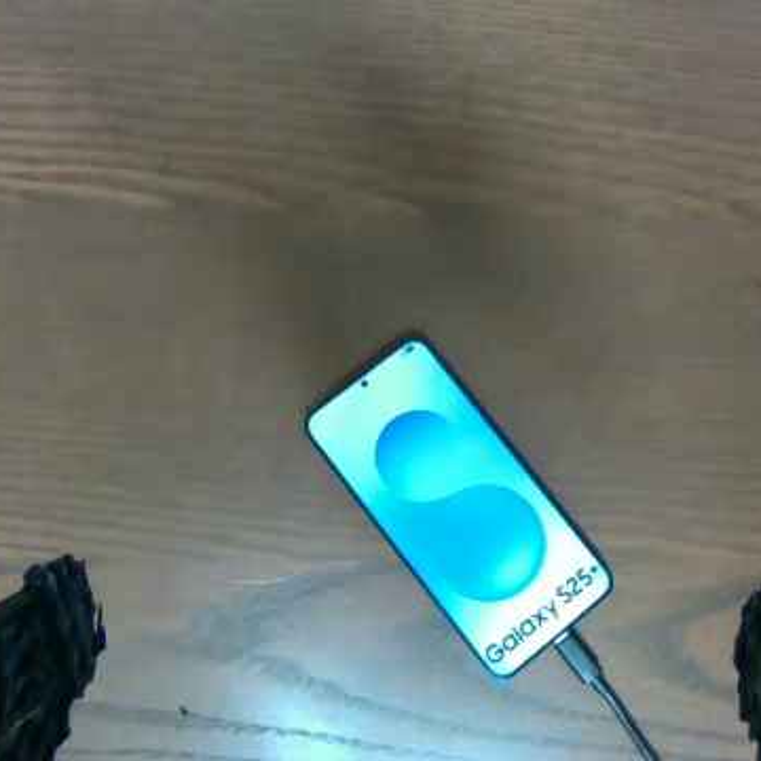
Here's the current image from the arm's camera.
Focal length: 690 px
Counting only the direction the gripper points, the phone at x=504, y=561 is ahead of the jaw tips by nineteen centimetres.
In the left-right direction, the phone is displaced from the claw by four centimetres right.
